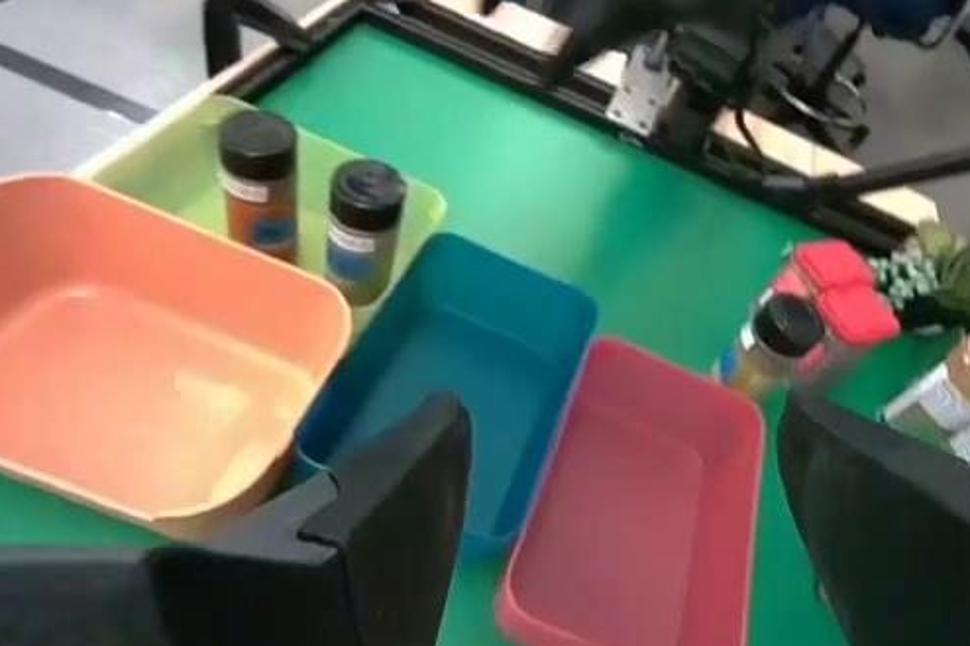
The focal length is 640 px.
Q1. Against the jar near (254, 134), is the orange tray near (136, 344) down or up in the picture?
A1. down

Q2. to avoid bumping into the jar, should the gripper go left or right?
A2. right

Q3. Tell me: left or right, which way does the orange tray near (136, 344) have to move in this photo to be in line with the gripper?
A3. right

